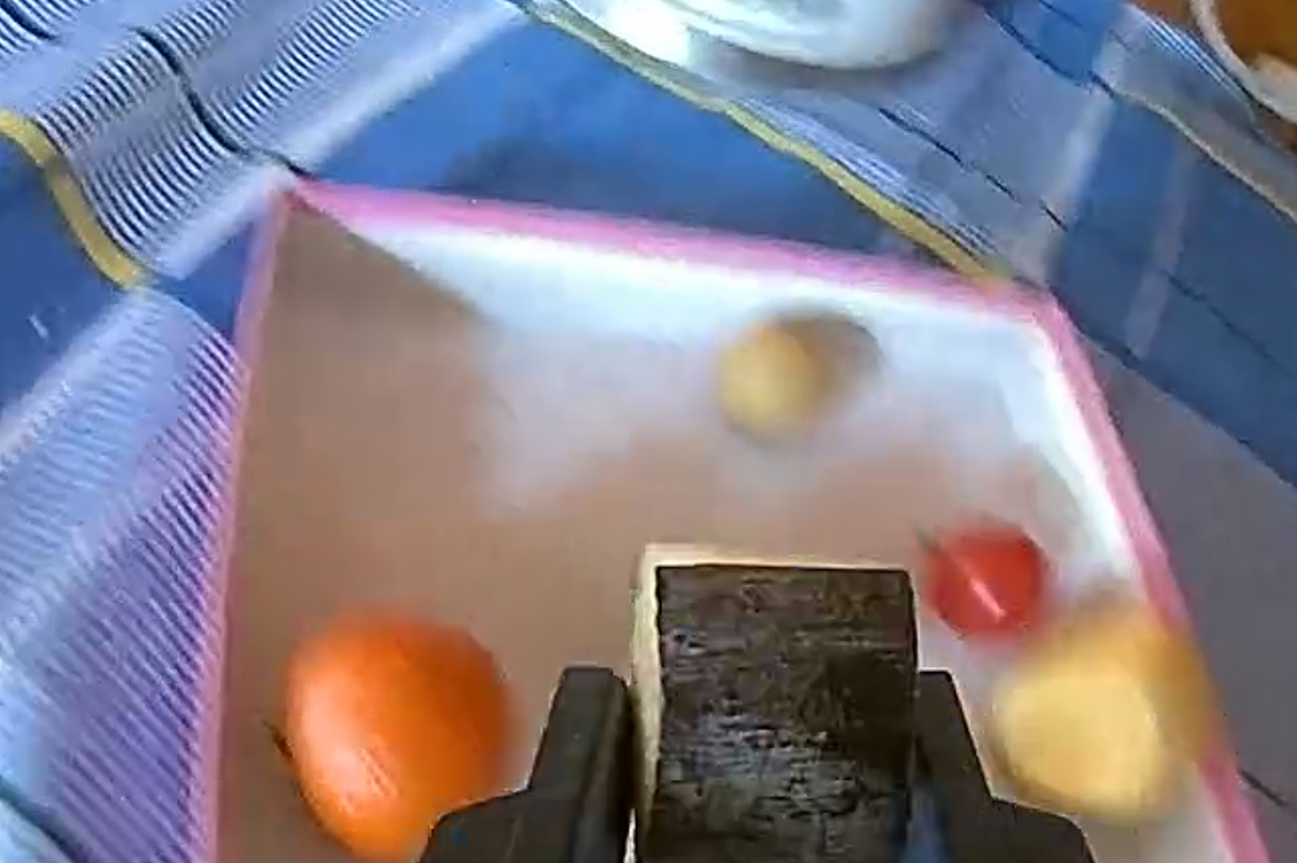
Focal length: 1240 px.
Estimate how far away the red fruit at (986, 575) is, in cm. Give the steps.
Actual span ≈ 2.6 cm
Opposite edges: (982, 520), (992, 645)
Apparent span = √((992 - 982)² + (645 - 520)²) = 125 px
Distance from the camera = focal length · actual span / apparent span = 1240 · 2.6 / 125 = 25.8 cm
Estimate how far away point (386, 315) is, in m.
0.26
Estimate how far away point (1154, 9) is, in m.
0.52
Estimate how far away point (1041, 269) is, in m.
0.36
